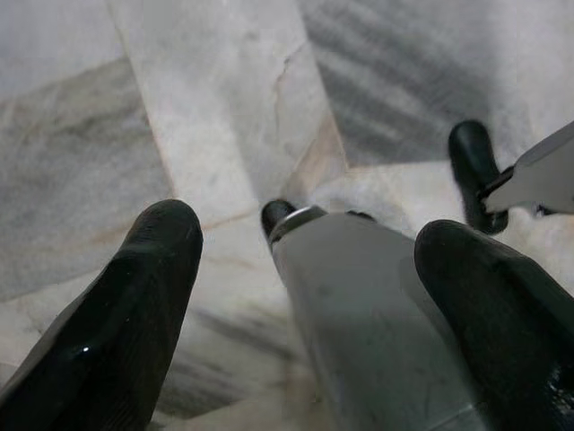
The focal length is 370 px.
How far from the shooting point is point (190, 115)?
599 millimetres

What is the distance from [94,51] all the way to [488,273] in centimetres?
69.1

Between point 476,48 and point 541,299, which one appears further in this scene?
point 476,48

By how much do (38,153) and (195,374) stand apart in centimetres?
46.7

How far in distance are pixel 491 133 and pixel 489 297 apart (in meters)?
0.635

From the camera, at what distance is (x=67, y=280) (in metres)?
0.624

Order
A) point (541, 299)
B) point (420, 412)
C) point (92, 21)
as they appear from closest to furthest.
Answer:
point (541, 299), point (420, 412), point (92, 21)

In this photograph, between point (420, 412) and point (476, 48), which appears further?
point (476, 48)

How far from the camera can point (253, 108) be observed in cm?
59.9

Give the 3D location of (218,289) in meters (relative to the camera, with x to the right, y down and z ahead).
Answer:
(-0.123, 0.126, 0.636)

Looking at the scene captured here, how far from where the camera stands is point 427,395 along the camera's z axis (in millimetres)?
84

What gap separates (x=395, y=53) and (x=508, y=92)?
0.201m

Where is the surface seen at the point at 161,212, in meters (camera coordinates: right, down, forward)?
(-0.032, -0.001, 0.093)

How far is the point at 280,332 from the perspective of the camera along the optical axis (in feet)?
2.110

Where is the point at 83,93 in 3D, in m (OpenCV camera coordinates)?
(-0.339, -0.204, 0.599)

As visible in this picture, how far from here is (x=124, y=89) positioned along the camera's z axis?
1.957 ft

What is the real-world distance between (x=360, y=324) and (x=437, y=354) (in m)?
0.025

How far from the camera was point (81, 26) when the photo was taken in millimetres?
589

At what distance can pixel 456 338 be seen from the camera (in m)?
0.084

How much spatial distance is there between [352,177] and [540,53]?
0.369 m

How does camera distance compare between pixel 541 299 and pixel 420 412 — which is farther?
pixel 420 412

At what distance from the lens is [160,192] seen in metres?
0.610

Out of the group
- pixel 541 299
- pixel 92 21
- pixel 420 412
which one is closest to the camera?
pixel 541 299
